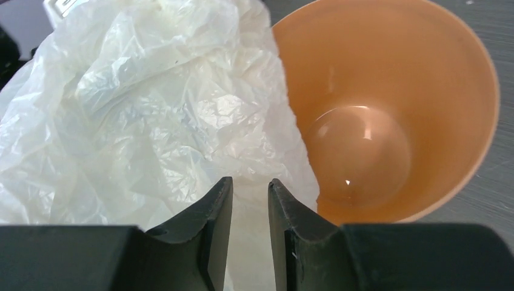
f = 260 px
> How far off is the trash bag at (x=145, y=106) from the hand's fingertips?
about 3.7 in
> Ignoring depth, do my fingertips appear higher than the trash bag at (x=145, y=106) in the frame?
no
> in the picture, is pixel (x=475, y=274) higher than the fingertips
no
